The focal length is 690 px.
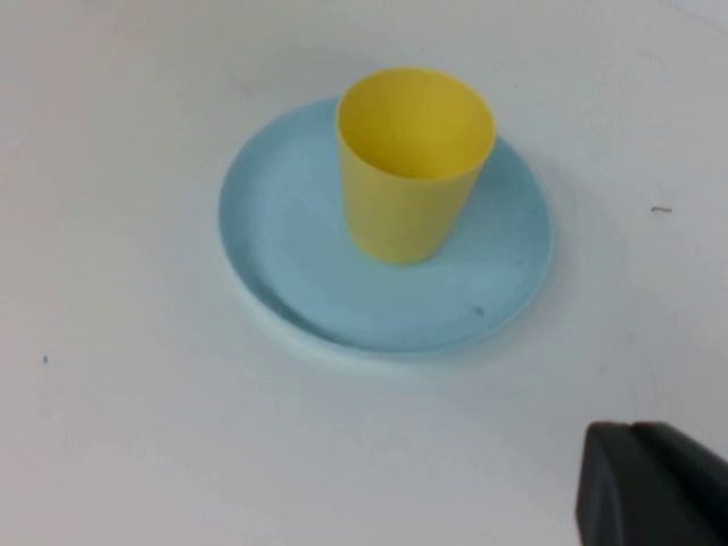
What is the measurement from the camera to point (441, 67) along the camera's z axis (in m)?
0.45

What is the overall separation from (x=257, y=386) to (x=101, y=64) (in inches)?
9.39

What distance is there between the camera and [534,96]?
443 millimetres

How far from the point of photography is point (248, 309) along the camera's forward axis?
0.35m

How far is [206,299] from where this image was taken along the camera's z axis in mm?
349

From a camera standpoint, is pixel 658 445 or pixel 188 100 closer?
pixel 658 445

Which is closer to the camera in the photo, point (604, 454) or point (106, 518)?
point (604, 454)

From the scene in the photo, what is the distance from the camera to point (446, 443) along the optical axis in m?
0.32

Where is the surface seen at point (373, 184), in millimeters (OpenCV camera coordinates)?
(8, -42, 297)

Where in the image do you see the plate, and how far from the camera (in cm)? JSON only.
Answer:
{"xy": [284, 228], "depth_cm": 37.2}

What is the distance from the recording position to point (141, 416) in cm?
31.6

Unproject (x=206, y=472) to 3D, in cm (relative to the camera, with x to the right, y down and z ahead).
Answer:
(-6.5, 8.5, 30.4)

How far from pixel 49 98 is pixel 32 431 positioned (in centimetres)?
20.7

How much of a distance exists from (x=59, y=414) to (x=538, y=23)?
1.286 feet

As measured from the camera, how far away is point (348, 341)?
1.110 feet

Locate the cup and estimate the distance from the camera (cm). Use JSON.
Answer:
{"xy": [411, 165], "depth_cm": 35.7}

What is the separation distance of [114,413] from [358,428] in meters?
0.11

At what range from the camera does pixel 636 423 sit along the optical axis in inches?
12.76

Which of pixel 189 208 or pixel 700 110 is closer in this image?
pixel 189 208
